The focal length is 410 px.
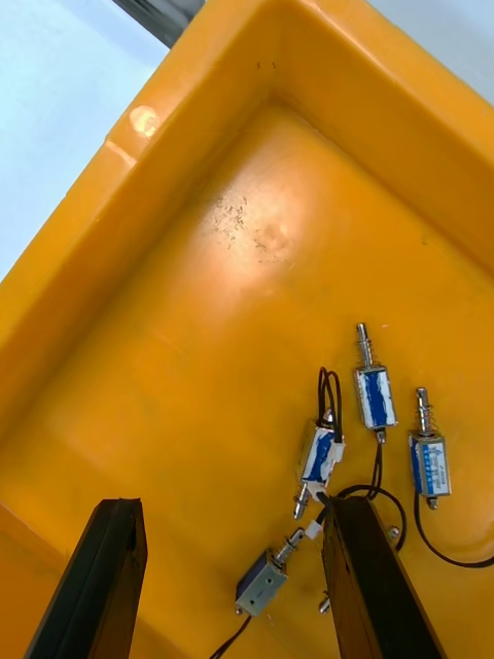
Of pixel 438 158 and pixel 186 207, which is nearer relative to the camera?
pixel 438 158

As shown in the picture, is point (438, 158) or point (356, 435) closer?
point (438, 158)

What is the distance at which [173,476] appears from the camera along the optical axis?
0.221 metres

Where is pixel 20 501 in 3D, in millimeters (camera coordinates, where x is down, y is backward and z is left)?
(103, -227, 123)

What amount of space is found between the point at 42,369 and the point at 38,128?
0.418 feet

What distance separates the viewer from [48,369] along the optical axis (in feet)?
0.680

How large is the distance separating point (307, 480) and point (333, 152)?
166mm

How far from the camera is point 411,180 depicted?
0.186 m

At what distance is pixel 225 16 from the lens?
0.140m

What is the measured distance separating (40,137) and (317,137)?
146 mm

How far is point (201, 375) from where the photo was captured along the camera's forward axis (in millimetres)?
216

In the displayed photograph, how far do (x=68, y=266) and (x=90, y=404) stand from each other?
3.77 inches

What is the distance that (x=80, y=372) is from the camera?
219 mm

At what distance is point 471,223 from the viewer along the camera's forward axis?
18.0cm

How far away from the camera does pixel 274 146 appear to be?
0.679 feet

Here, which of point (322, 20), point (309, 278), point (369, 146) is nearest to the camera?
point (322, 20)

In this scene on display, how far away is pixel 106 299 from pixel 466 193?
0.173 m

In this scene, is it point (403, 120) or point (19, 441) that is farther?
point (19, 441)

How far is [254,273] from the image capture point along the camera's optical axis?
0.694 feet

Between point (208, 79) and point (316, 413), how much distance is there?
16.2 cm

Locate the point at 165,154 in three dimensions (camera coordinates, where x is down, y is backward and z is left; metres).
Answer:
(-0.064, -0.158, 0.028)

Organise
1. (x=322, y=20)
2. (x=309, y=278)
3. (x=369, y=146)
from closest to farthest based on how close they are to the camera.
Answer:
(x=322, y=20) → (x=369, y=146) → (x=309, y=278)

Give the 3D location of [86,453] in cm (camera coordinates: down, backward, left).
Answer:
(7.4, -22.3, 8.3)
